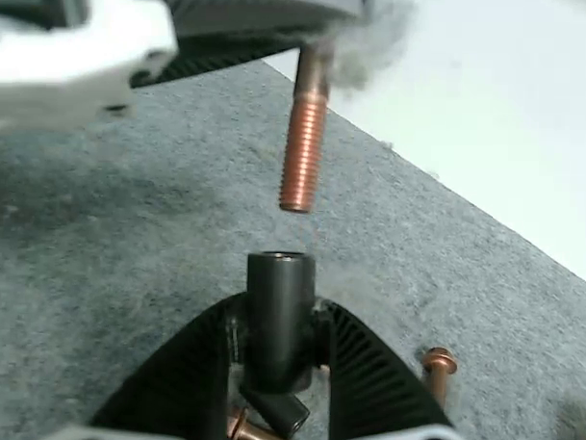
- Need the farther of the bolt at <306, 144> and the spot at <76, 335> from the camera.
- The spot at <76, 335>
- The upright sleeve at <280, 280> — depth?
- 11.5 cm
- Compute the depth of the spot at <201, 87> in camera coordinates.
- 46.2 cm
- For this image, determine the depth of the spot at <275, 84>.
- 53.2 cm
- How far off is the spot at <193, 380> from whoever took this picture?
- 9.1 cm
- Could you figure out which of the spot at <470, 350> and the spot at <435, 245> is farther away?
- The spot at <435, 245>
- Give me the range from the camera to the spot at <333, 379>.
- 9.5 cm
